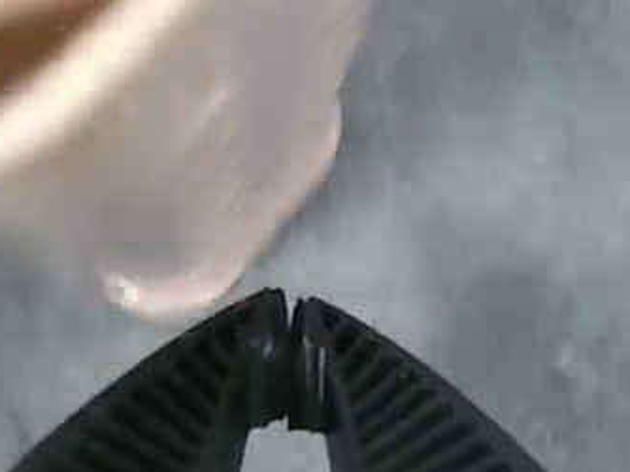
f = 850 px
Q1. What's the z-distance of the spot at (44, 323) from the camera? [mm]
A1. Around 203 millimeters.

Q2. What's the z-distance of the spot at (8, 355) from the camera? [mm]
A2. Around 202 millimeters.

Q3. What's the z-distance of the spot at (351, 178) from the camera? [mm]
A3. Around 212 millimeters.

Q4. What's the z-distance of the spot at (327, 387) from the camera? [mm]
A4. Around 117 millimeters.

